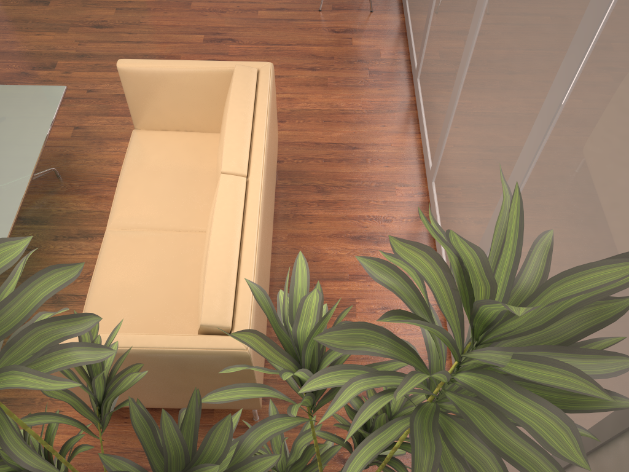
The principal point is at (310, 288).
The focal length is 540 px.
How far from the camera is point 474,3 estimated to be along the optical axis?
262 centimetres

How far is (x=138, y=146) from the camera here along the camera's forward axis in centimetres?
316

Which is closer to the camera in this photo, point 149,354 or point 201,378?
point 149,354

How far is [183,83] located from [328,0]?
2.35 meters

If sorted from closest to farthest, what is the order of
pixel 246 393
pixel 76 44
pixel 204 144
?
pixel 246 393 < pixel 204 144 < pixel 76 44

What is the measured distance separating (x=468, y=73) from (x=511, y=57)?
0.59 metres

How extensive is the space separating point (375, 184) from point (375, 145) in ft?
1.19

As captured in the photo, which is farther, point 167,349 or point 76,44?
point 76,44

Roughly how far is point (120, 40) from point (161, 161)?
1944mm

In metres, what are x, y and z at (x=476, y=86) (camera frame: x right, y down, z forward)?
(0.79, -0.96, 2.57)

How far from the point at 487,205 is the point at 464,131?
579 mm

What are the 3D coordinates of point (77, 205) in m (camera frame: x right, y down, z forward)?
(-1.49, -0.53, 3.47)

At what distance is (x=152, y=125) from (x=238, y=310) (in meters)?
1.66

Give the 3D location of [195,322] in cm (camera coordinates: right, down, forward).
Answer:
(-54, 16, 257)

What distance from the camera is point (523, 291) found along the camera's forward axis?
108 cm

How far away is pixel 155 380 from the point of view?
2.29m

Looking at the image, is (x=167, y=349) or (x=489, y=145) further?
(x=489, y=145)

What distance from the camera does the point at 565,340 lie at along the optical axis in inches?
39.2

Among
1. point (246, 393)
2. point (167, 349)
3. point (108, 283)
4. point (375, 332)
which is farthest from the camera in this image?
point (108, 283)

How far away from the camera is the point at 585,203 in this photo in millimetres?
1531

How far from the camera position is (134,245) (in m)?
2.79

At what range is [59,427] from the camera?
8.87 feet

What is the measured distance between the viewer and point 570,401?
3.21 feet
